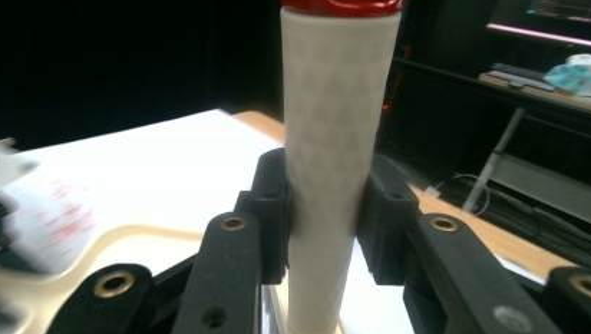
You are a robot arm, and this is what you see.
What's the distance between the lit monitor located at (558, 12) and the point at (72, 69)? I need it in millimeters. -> 1780
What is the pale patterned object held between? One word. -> Jaws
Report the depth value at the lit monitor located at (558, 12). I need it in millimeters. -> 1239
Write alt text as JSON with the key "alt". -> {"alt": "A black gripper holding a pale, diamond-patterned object with a red top above a white surface"}
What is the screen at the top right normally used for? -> It is used to display information from a computer.
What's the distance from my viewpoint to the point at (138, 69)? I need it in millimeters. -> 1081
